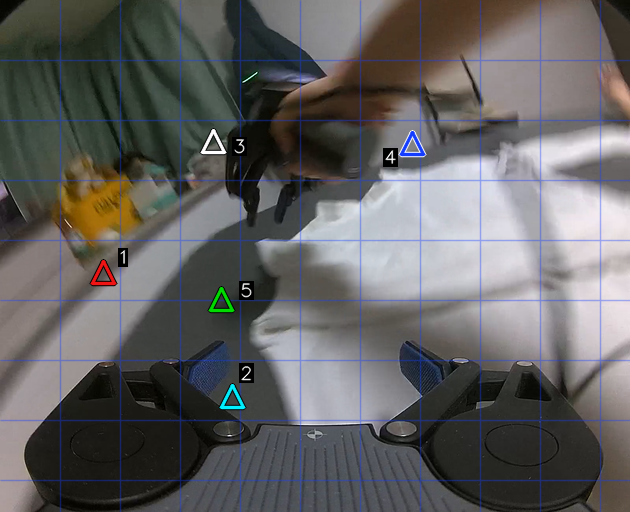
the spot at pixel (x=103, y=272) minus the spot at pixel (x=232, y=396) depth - 25.3 centimeters
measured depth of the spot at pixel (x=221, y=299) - 45.4 centimeters
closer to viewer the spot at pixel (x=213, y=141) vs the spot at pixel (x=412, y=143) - the spot at pixel (x=213, y=141)
